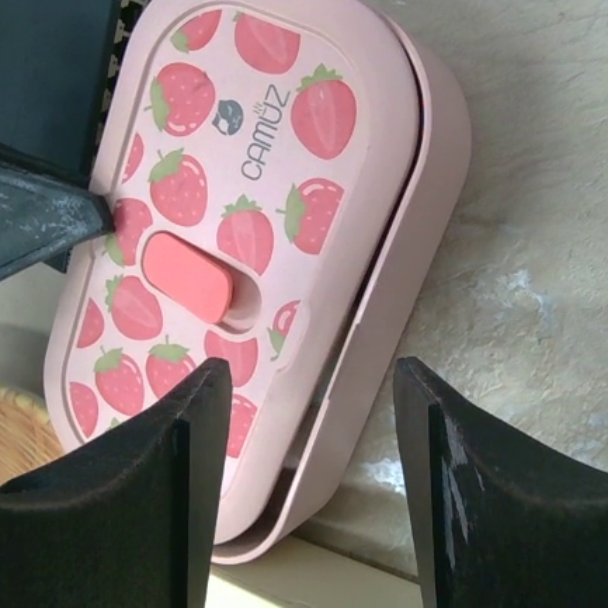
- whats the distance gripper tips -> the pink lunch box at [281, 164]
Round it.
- Approx. 7 centimetres
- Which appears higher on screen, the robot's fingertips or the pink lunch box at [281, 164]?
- The pink lunch box at [281, 164]
